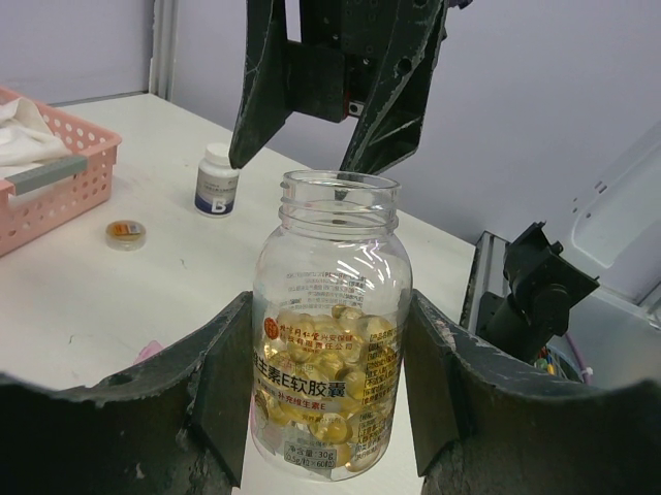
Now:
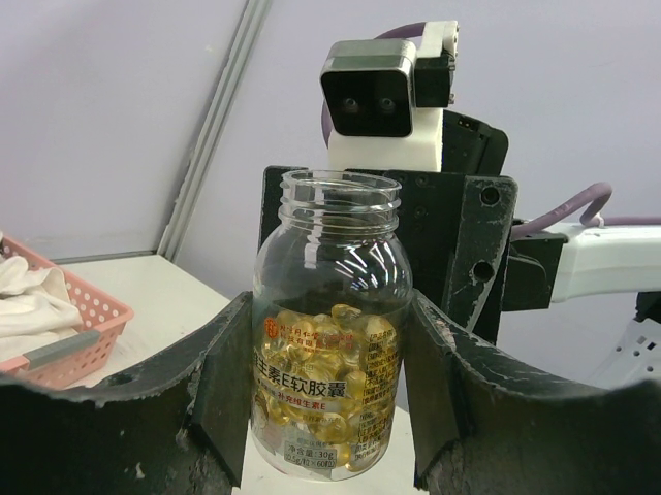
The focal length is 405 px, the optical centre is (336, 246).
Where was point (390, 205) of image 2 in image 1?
moved
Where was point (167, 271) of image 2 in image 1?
[164, 109]
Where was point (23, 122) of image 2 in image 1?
out of view
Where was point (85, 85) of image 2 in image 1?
out of view
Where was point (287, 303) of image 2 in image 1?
moved
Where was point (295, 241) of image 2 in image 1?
moved
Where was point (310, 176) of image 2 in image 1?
moved
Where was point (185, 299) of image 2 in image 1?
[185, 134]
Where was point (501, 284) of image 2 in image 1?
moved
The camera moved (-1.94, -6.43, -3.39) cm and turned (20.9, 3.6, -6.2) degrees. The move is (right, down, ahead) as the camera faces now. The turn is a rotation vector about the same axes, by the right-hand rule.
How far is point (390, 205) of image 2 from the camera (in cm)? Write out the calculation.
Match in image 1: it moved, so can't triangulate
Depth by eye ≈ 11.1 cm
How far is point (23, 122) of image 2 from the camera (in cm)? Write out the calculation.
Match in image 1: out of view, so can't triangulate
Depth by eye ≈ 56.4 cm
